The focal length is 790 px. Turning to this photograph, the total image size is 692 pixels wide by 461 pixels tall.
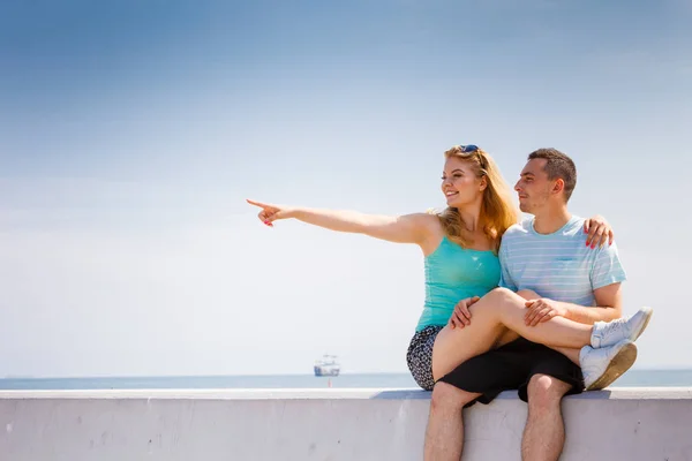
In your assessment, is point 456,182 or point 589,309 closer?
point 589,309

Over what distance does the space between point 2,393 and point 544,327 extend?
2848mm

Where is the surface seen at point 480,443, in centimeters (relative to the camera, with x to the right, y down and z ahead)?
(53, 84, 313)

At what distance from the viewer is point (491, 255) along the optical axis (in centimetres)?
366

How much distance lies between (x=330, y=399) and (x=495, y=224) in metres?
1.16

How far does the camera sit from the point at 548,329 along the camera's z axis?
3.03 m

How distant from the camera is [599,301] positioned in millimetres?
3314

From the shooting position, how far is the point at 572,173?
361 cm

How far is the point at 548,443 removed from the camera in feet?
9.46

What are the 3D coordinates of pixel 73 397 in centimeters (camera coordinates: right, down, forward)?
(-136, 83, 394)

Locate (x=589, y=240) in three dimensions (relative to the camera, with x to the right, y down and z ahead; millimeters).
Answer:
(1027, 41, 3332)

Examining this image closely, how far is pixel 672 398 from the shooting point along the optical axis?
9.50 ft

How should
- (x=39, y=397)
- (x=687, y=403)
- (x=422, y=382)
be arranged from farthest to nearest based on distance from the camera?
1. (x=39, y=397)
2. (x=422, y=382)
3. (x=687, y=403)

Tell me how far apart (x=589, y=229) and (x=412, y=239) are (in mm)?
815

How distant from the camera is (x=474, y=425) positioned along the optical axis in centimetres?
315

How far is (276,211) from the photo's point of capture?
3646 millimetres

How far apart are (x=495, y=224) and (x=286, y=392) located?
1272 mm

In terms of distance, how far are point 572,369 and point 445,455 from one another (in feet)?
1.93

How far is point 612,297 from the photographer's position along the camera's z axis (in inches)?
128

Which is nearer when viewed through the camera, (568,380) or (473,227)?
(568,380)

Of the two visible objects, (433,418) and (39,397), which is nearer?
(433,418)

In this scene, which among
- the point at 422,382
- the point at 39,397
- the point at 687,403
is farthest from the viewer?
the point at 39,397

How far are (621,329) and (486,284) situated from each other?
2.73 feet
